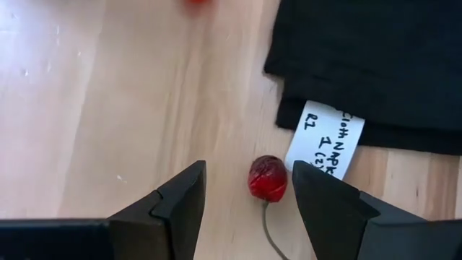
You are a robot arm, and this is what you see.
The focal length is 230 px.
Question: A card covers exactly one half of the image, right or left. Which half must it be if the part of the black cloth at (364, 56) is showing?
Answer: Left

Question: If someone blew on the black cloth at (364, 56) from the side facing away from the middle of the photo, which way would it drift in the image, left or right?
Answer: Left

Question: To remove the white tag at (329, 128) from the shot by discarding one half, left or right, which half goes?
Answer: Right

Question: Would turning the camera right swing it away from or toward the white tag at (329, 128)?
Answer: Toward

